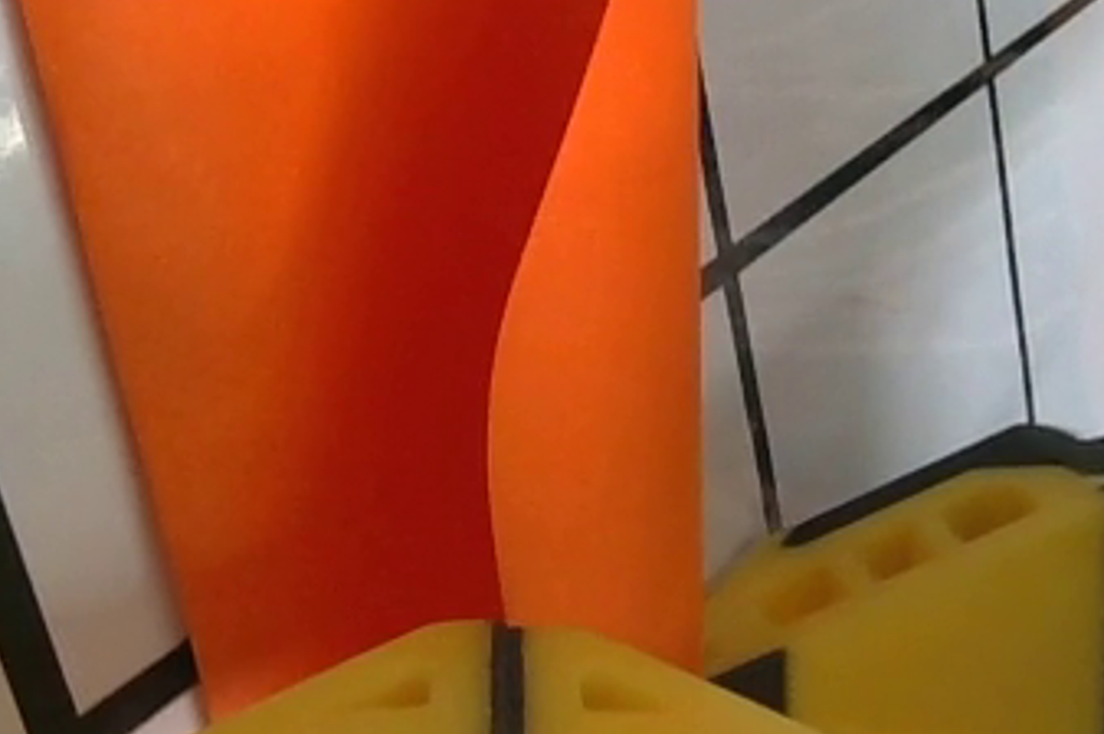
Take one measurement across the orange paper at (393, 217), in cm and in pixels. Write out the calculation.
True size ≈ 5.1 cm
Opposite edges: (84, 250), (694, 186)
Size in the image = √((694 - 84)² + (250 - 186)²) = 613 px
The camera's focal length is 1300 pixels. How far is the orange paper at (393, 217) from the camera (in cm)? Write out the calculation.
Distance from the camera = focal length × true size / size in the image = 1300 × 5.1 / 613 = 10.8 cm
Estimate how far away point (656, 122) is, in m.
0.110
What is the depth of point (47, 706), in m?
0.093
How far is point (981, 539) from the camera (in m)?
0.144
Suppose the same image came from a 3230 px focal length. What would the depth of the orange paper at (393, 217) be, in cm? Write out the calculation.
Distance from the camera = focal length × true size / size in the image = 3230 × 5.1 / 613 = 26.9 cm
